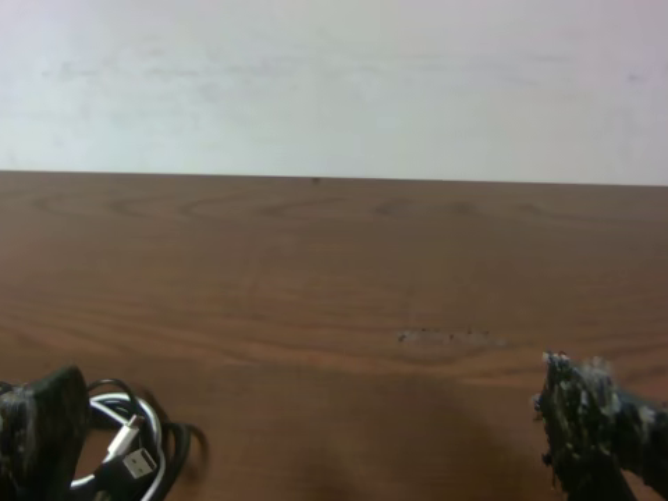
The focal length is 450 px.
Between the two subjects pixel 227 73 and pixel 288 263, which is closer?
pixel 288 263

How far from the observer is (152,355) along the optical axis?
33.3 centimetres

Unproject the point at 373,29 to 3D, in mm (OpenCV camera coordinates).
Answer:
(43, -242, 496)

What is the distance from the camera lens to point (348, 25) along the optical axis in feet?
1.624

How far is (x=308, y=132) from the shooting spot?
557 mm

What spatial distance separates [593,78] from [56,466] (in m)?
0.592

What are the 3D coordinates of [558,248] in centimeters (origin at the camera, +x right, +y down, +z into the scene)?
(22.1, -0.2, 46.0)

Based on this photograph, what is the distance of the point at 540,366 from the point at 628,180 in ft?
1.178

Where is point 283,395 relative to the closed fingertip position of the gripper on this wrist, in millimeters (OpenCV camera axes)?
(-28, 64, 209)

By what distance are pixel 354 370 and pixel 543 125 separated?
1.274ft

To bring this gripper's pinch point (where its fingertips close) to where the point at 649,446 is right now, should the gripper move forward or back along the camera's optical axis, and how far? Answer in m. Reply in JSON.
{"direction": "back", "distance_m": 0.024}

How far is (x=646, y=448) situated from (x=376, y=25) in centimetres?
50.4

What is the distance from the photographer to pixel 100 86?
0.552 metres

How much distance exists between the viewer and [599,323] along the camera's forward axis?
1.203 ft

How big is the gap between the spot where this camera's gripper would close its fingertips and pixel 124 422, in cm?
21.1

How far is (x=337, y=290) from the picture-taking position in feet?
1.319

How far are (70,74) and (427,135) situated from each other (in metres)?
0.455

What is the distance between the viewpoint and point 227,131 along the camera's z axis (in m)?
0.565

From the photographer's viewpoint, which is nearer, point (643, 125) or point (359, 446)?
point (359, 446)

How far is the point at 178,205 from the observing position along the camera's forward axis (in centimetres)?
53.7

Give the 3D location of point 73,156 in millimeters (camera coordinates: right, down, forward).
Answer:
(-365, -131, 604)

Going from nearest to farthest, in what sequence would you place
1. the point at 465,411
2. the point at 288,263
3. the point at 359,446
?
1. the point at 359,446
2. the point at 465,411
3. the point at 288,263

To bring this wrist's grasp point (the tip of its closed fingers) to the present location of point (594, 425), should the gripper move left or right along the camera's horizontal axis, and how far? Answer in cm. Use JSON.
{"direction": "right", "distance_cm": 5.2}

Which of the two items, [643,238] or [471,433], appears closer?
[471,433]

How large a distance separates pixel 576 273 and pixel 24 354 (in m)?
0.472

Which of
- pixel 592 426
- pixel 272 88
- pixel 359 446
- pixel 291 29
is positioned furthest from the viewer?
pixel 272 88

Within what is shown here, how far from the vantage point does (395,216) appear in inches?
20.12
